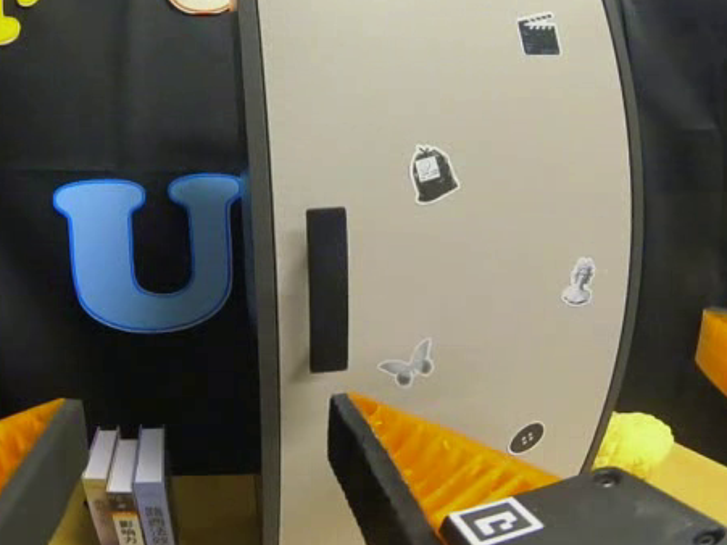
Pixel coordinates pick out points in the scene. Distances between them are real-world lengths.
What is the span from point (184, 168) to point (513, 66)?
22.15 inches

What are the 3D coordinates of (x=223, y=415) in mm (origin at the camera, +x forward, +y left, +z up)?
(884, 232, -301)

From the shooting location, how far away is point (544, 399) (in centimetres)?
50.9

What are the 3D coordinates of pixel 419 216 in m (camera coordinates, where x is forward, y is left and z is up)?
(0.422, -0.047, 0.049)

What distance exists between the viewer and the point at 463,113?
16.29 inches

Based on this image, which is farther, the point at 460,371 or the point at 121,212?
the point at 121,212

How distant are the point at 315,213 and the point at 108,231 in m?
0.524

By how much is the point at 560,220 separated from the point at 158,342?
66.0 centimetres

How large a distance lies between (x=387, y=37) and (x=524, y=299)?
287mm

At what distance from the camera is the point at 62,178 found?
27.92 inches

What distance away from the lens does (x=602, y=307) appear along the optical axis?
497 millimetres

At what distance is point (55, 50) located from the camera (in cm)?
66.0

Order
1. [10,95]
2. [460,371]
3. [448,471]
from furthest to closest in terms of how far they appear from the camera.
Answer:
[10,95] → [460,371] → [448,471]

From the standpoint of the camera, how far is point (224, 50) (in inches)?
30.17

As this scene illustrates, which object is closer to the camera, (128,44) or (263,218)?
(263,218)

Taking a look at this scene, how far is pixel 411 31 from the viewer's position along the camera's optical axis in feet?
1.271

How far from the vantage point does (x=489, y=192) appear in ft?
1.427

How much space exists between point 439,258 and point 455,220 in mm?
38

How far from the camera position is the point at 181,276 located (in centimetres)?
80.8

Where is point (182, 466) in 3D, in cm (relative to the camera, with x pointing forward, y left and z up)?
(89.0, 30.5, -43.8)

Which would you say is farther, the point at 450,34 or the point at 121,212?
the point at 121,212

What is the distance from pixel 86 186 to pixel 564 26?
28.55 inches

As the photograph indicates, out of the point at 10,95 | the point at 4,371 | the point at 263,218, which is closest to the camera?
the point at 263,218
